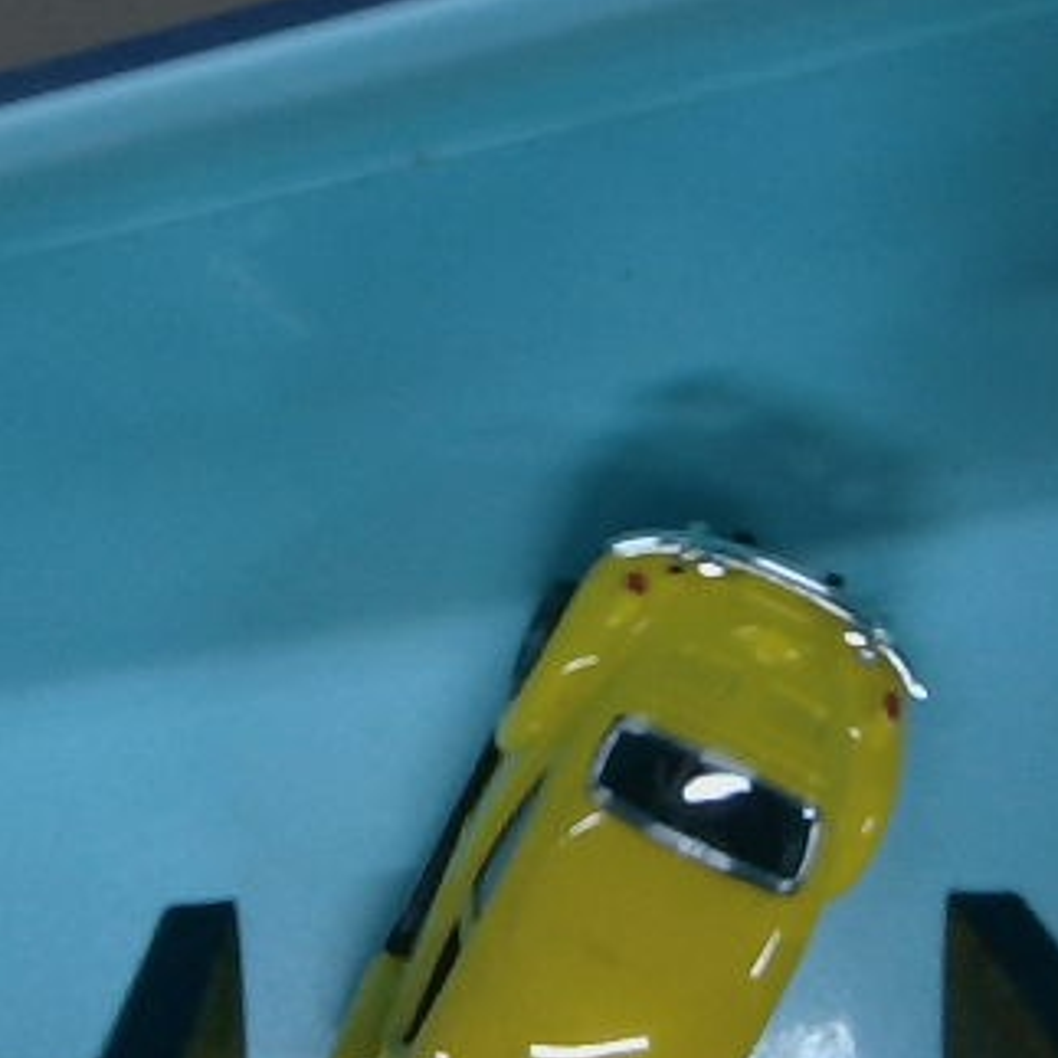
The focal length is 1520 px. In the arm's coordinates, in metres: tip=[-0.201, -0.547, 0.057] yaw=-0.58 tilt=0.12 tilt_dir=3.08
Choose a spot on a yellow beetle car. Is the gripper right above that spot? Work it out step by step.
Yellow beetle car: at (682, 791)
Going straight down, the gripper lands at: (591, 885)
Gap right in the image: about 0.010 m
Gap up in the image: about 0.010 m
Image right, in the arm's axes = (cos(yaw), sin(yaw)) = (cos(-0.58), sin(-0.58)) = (0.836, -0.548)
Image up, in the arm's axes = (-sin(yaw), cos(yaw)) = (0.548, 0.836)
Move = gap right * image right + gap up * image up = 0.010 * (0.836, -0.548) + 0.010 * (0.548, 0.836) = (0.014, 0.003) m
Target = tip + move = (-0.201, -0.547) + (0.014, 0.003) = (-0.187, -0.544) m
Distance to move = sqrt(0.014^2 + 0.003^2) = 0.014 m
Lined up (within 0.02 m)? 0.014 < 0.02, so yes
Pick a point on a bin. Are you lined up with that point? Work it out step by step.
Bin: at (4, 529)
Going straight down, the gripper lands at: (591, 885)
Gap right in the image: about -0.084 m
Gap up in the image: about 0.033 m
Image right, in the arm's axes = (cos(yaw), sin(yaw)) = (cos(-0.58), sin(-0.58)) = (0.836, -0.548)
Image up, in the arm's axes = (-sin(yaw), cos(yaw)) = (0.548, 0.836)
Move = gap right * image right + gap up * image up = -0.084 * (0.836, -0.548) + 0.033 * (0.548, 0.836) = (-0.052, 0.074) m
Target = tip + move = (-0.201, -0.547) + (-0.052, 0.074) = (-0.253, -0.473) m
Distance to move = sqrt((-0.052)^2 + 0.074^2) = 0.090 m
Lined up (within 0.02 m)? 0.090 >= 0.02, so no
